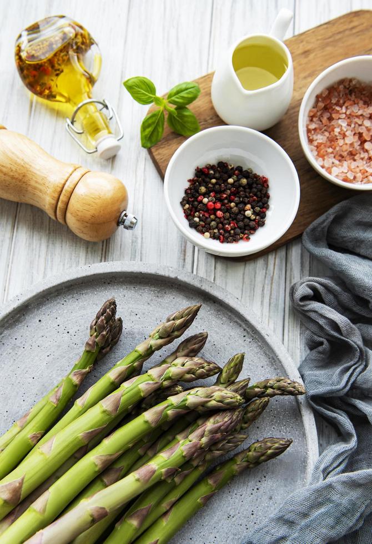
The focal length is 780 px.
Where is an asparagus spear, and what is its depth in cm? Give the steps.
Location: (130, 364)
Endpoints: (40, 442), (200, 306)
Size in pixels = √((200 - 40)² + (442 - 306)²) = 210 px
True size ≈ 15.2 cm
Depth = focal length · true size / size in pixels = 780 · 15.2 / 210 = 56.5 cm
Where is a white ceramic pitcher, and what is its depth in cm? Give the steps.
Location: (261, 97)
Endpoints: (236, 124), (287, 10)
Size in pixels = √((287 - 236)² + (124 - 10)²) = 125 px
True size ≈ 9.4 cm
Depth = focal length · true size / size in pixels = 780 · 9.4 / 125 = 58.7 cm
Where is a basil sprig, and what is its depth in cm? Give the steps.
Location: (165, 105)
Endpoints: (123, 84), (200, 128)
Size in pixels = √((200 - 123)² + (128 - 84)²) = 89 px
True size ≈ 6.9 cm
Depth = focal length · true size / size in pixels = 780 · 6.9 / 89 = 60.5 cm
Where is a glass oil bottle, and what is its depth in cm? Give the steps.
Location: (68, 78)
Endpoints: (37, 21), (111, 156)
Size in pixels = √((111 - 37)² + (156 - 21)²) = 154 px
True size ≈ 12.2 cm
Depth = focal length · true size / size in pixels = 780 · 12.2 / 154 = 61.8 cm
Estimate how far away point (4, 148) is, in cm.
58.1
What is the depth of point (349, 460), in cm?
59.8
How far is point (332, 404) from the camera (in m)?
0.603
